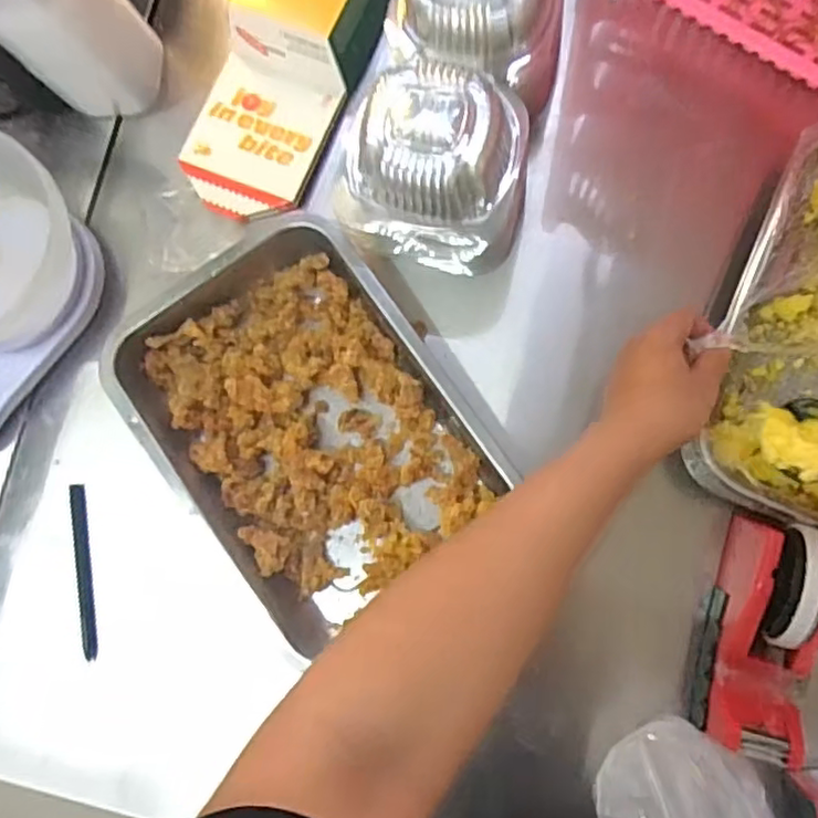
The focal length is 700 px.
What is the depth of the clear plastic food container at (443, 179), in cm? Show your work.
Endpoints: (462, 66), (413, 261)
Real span ≈ 15.1 cm
Span in the image = √((462 − 413)² + (261 − 66)²) = 201 px
Distance from the camera = focal length × real span ÷ span in the image = 700 × 15.1 ÷ 201 = 52.6 cm
